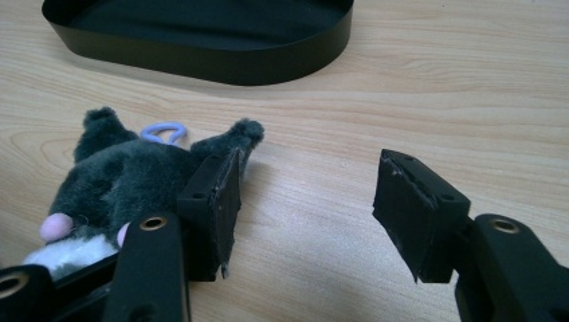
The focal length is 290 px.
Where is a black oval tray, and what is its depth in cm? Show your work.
Pixel: (230, 42)
Opposite edges: (65, 42), (346, 42)
Apparent span = 346 − 65 = 281 px
Physical span ≈ 24.7 cm
Distance from the camera = focal length × physical span / apparent span = 290 × 24.7 / 281 = 25.5 cm
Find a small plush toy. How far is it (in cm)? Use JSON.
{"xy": [129, 176], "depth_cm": 9.5}
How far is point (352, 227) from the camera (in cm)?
14.4
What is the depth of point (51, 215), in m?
0.087
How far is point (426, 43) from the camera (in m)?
0.234
